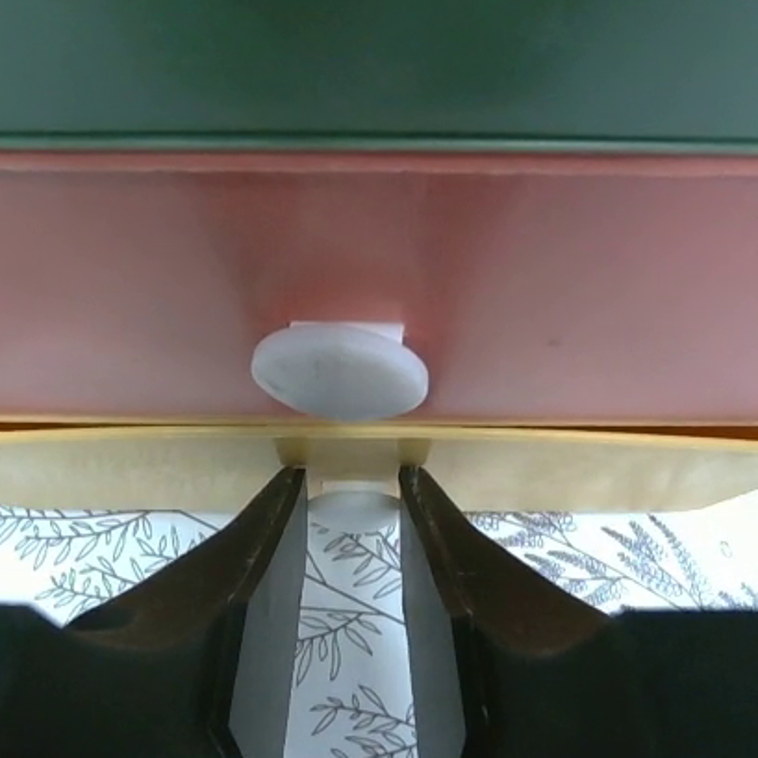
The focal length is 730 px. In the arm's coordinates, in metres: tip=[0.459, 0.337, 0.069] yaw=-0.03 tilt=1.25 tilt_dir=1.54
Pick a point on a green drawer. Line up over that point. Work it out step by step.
Green drawer: at (694, 45)
Where the gripper would land: (351, 485)
Offset right in the image ≈ 0.030 m
Offset up in the image ≈ 0.011 m
Image right, in the arm's axes = (cos(yaw), sin(yaw)) = (cos(-0.03), sin(-0.03)) = (1.000, -0.030)
Image up, in the arm's axes = (-sin(yaw), cos(yaw)) = (0.030, 1.000)
Move = offset right * image right + offset up * image up = 0.030 * (1.000, -0.030) + 0.011 * (0.030, 1.000) = (0.030, 0.010) m
Target = tip + move = (0.459, 0.337) + (0.030, 0.010) = (0.489, 0.347) m
Distance to move = sqrt(0.030^2 + 0.010^2) = 0.032 m
Lined up to begin with (within 0.02 m)? 0.032 >= 0.02, so no
